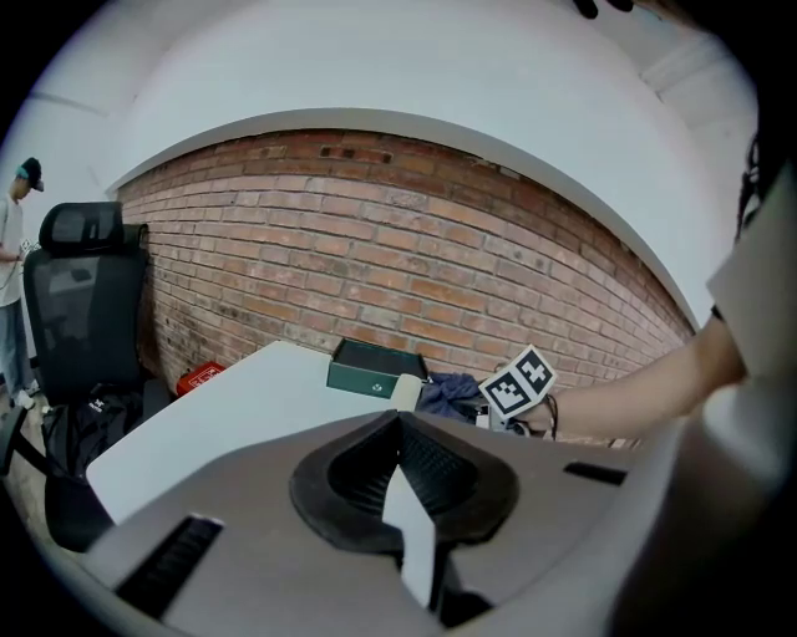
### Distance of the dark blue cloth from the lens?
36.8 cm.

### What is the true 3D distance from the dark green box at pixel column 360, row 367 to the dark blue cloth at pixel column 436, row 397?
18.6 cm.

